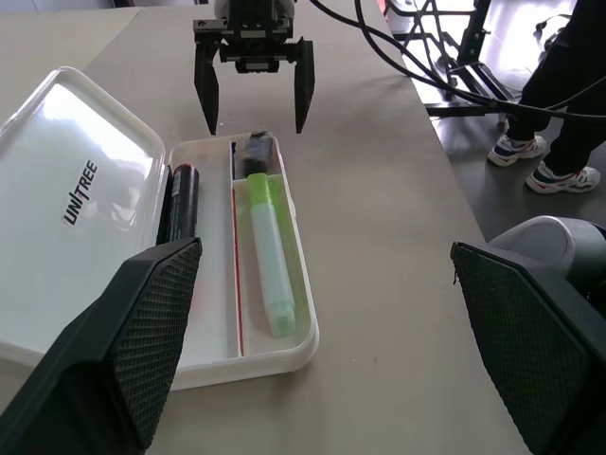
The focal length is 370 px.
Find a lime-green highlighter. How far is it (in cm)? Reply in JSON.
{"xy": [278, 300], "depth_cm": 21.3}
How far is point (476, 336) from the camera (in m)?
0.09
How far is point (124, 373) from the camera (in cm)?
6.0
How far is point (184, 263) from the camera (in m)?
0.09
